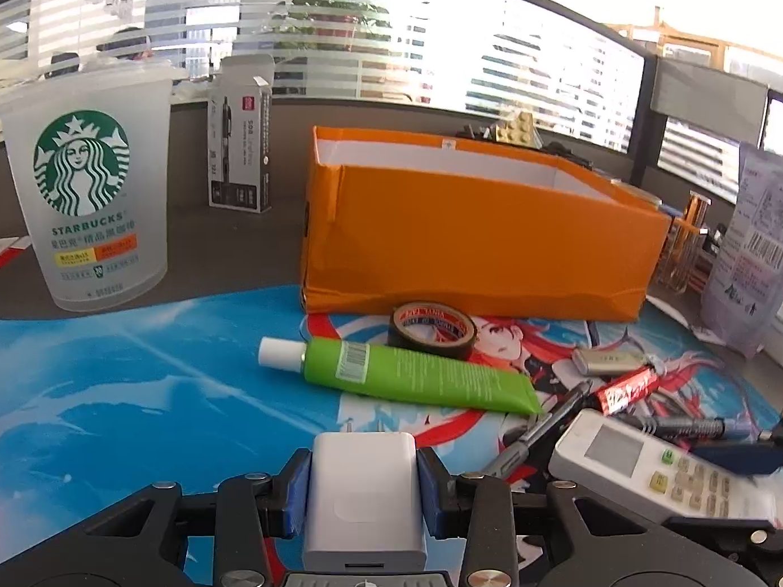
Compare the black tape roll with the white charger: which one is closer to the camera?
the white charger
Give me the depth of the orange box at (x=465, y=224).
about 252 millimeters
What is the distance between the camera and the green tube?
about 218 millimeters
